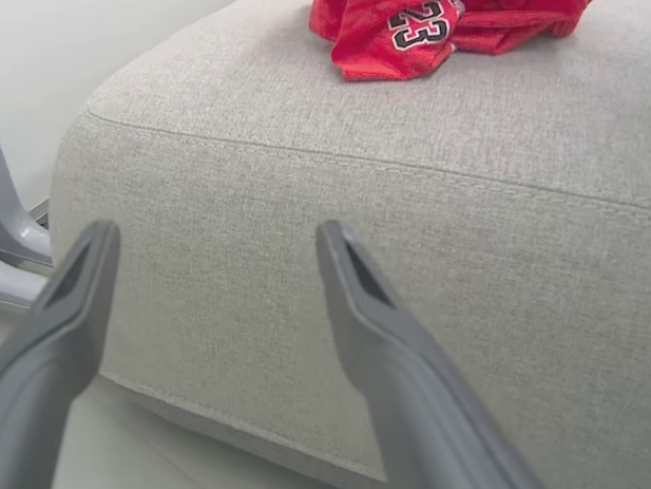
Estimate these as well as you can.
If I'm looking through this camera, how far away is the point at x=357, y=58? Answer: Approx. 31.3 centimetres.
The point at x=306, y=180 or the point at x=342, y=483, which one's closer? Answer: The point at x=306, y=180.
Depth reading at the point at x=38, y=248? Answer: Approx. 61.0 centimetres.
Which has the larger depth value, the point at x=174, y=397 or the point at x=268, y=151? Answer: The point at x=174, y=397.
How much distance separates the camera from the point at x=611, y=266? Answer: Approx. 25.8 centimetres.
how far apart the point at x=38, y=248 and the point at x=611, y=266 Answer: Approx. 60.5 centimetres.
